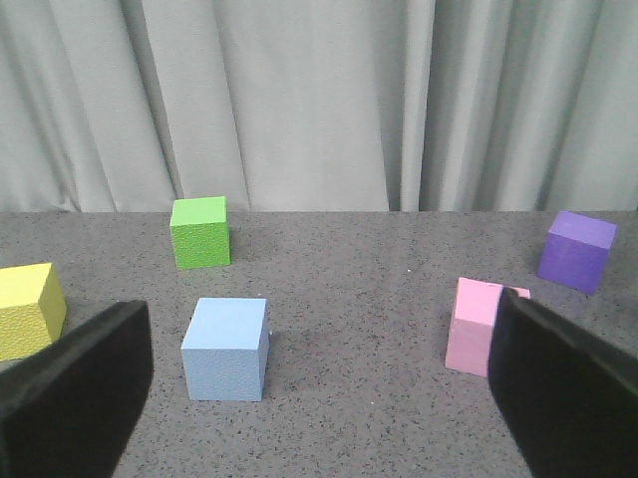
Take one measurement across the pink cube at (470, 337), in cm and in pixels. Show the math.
Real size ≈ 8.1 cm
Edge pixels: (464, 370), (481, 281)
Apparent size = sqrt((481 - 464)^2 + (370 - 281)^2) = 91 px
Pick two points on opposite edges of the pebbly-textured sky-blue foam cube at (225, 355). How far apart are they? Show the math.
Real size ≈ 8.4 cm
Edge pixels: (225, 298), (225, 400)
Apparent size = 400 - 298 = 102 px
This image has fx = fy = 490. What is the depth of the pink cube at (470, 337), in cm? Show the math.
Depth = focal length * real size / apparent size = 490 * 8.1 / 91 = 43.6 cm
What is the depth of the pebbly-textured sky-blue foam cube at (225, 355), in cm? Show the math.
Depth = focal length * real size / apparent size = 490 * 8.4 / 102 = 40.4 cm
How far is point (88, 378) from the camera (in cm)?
7.7
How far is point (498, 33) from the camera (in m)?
0.61
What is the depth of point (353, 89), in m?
0.61
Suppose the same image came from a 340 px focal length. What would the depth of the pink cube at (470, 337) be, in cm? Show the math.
Depth = focal length * real size / apparent size = 340 * 8.1 / 91 = 30.3 cm
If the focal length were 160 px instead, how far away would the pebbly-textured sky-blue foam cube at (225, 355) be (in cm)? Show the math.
Depth = focal length * real size / apparent size = 160 * 8.4 / 102 = 13.2 cm
